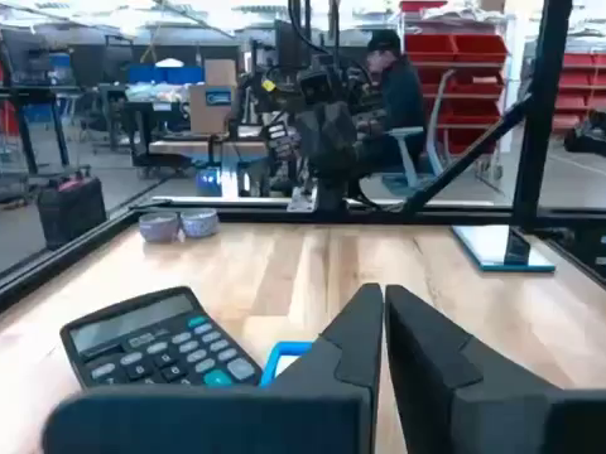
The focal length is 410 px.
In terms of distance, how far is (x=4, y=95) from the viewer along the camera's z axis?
4.322m

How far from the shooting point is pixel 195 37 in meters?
4.339

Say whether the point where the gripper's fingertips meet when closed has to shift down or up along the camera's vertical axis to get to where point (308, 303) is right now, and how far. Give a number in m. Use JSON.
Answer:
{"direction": "down", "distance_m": 0.072}

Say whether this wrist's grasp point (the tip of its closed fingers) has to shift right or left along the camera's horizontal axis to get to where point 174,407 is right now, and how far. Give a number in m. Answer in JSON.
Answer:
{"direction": "left", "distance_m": 0.032}

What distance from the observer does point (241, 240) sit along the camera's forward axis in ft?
2.312

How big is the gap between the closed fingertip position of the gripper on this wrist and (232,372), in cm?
27.8

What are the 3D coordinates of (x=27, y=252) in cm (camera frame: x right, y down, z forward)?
(-191.8, 18.2, 304.8)

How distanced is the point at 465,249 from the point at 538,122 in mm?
269

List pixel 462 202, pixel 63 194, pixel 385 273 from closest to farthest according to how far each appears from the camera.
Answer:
pixel 385 273, pixel 462 202, pixel 63 194

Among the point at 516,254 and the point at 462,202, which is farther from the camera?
the point at 462,202

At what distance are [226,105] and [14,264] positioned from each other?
177.3cm

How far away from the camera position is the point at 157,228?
701 millimetres

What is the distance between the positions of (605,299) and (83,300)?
64.6 centimetres

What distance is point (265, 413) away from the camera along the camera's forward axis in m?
0.036

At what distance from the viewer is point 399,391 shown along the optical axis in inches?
3.41

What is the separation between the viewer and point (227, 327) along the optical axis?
0.454m

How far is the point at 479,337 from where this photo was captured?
1.359ft

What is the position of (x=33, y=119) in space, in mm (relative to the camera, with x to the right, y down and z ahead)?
(-2867, -1156, 4670)

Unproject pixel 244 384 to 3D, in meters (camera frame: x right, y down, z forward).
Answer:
(-0.048, 0.130, 0.342)

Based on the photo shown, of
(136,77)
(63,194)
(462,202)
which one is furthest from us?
(136,77)

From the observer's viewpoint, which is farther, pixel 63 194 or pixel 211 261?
pixel 63 194

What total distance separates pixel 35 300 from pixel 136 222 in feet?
0.970

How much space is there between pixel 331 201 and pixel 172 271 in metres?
0.312

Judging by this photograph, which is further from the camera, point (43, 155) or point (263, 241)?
point (43, 155)

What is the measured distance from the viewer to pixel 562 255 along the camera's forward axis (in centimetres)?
61.3

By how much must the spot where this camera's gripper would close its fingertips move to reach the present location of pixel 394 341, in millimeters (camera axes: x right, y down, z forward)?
(-1, 5, -19)

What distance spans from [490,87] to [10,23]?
5.198 meters
